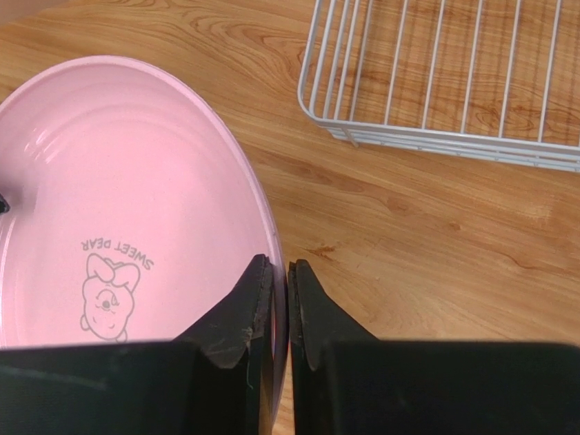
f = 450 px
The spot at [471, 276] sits 36.4 centimetres from the camera.
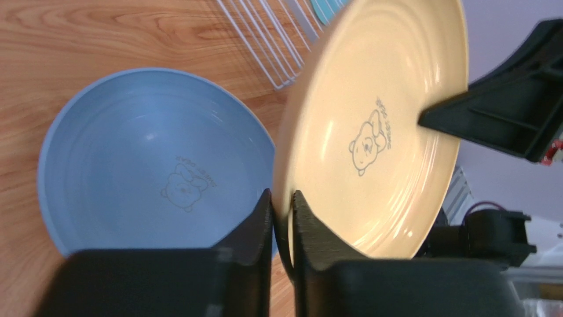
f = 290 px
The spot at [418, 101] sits 22.1 centimetres from the camera.
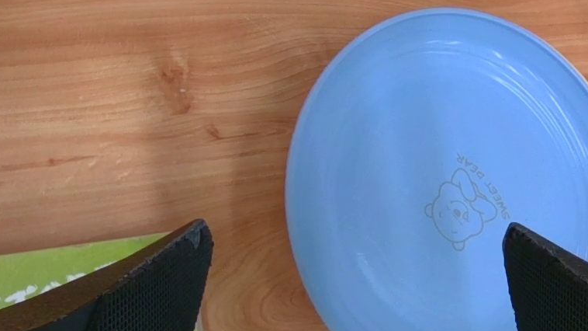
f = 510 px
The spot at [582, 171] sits 27.1 centimetres from the camera.
